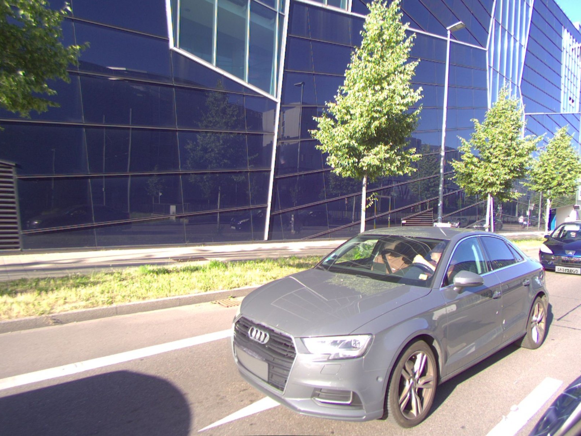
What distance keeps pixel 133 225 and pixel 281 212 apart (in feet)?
18.9

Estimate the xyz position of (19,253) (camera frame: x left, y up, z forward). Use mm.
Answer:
(6849, -864, 9013)

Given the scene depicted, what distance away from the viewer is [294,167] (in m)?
14.9

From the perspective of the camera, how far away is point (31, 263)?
308 inches

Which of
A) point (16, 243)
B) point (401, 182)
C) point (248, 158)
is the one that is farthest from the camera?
point (401, 182)

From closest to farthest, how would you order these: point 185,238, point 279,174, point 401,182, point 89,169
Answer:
point 89,169, point 185,238, point 279,174, point 401,182

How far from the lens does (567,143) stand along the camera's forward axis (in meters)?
23.6

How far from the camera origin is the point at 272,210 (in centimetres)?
1430

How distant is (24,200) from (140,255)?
3113 mm

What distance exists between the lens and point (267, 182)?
1410 centimetres

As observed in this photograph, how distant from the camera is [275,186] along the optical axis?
1432cm

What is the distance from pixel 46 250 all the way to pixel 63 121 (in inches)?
131

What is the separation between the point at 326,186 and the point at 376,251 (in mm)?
11703

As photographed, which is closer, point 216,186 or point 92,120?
point 92,120

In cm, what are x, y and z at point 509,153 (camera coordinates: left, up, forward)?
(-1074, 303, 1785)

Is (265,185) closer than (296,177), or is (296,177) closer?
(265,185)

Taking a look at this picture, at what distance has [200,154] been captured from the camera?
1211cm

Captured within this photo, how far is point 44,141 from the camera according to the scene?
9235mm

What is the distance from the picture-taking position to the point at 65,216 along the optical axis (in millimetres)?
9618

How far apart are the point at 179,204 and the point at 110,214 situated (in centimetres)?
211

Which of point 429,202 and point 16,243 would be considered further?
point 429,202

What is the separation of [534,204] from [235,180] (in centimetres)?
3383

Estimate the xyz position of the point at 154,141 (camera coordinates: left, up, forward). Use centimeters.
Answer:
(422, 227, 1107)
